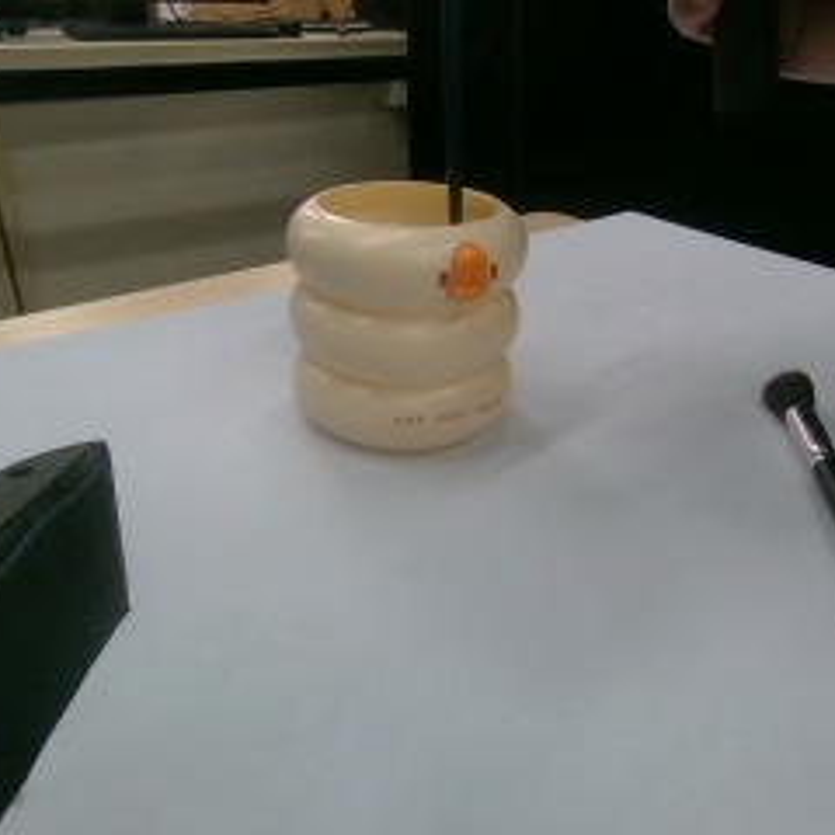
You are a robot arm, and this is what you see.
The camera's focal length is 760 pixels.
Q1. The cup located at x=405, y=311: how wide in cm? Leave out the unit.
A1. 9.6

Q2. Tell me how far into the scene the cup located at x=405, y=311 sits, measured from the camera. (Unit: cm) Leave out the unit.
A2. 29.5

